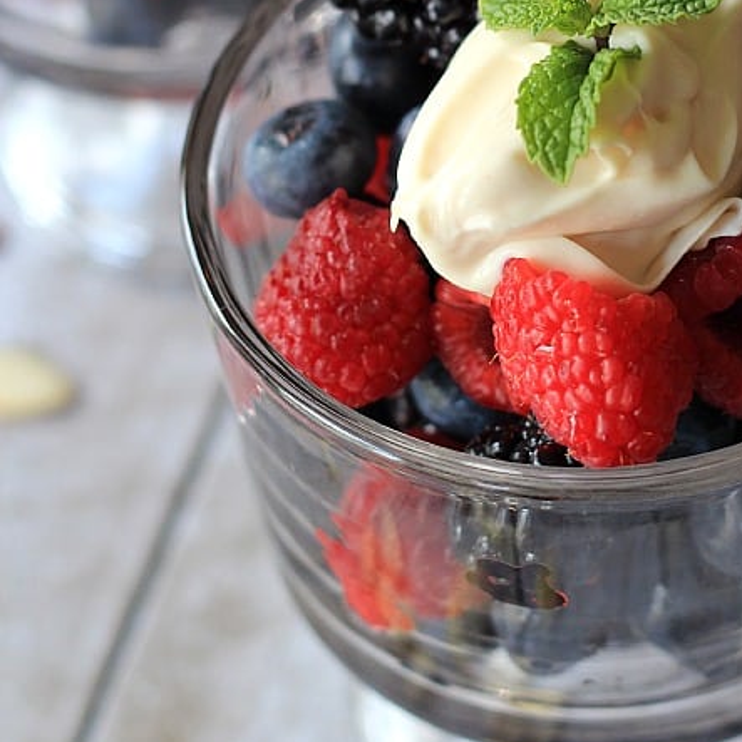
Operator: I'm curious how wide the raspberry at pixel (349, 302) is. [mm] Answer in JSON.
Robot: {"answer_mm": 20}
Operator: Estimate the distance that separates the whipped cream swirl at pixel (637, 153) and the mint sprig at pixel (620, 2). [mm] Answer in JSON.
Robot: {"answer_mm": 17}
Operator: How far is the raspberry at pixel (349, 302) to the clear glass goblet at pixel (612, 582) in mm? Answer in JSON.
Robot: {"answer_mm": 43}
